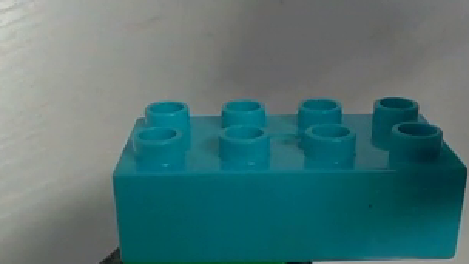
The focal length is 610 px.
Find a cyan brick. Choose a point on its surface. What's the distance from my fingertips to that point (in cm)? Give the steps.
Where the fingertips would meet: at (211, 262), depth ≈ 14.9 cm
Cyan brick: at (318, 181), depth ≈ 10.8 cm
Ahead = object depth - fingertip depth = 10.8 - 14.9 = -4.1 cm
Right of the fingertips ≈ 2.0 cm
Down from the fingertips ≈ -1.9 cm
Distance = sqrt(ahead^2 + right^2 + down^2) = sqrt((-4.1)^2 + 2.0^2 + (-1.9)^2) = 4.9 cm
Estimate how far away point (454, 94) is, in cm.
30.7
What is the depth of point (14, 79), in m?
0.200
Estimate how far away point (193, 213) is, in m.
0.111
